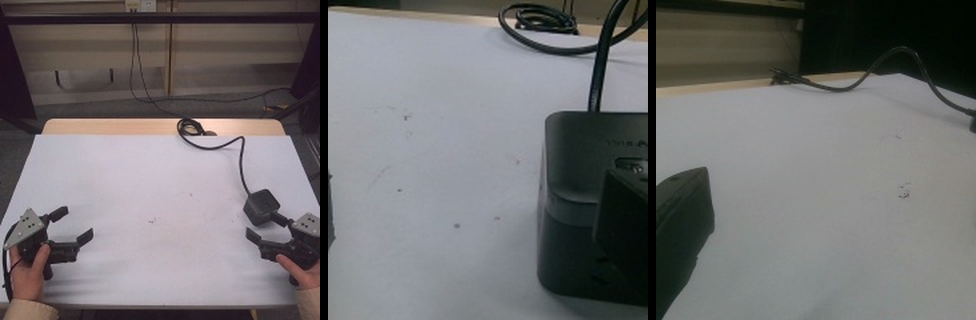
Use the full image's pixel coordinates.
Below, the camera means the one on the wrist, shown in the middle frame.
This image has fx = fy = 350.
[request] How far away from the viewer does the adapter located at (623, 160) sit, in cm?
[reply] About 13.7 cm.
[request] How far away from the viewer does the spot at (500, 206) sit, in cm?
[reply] About 19.7 cm.
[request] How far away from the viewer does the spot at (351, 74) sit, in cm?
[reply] About 34.8 cm.
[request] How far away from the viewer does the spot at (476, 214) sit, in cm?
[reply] About 19.3 cm.
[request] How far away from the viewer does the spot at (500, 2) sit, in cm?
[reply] About 145.3 cm.
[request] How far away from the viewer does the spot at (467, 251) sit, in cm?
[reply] About 17.3 cm.
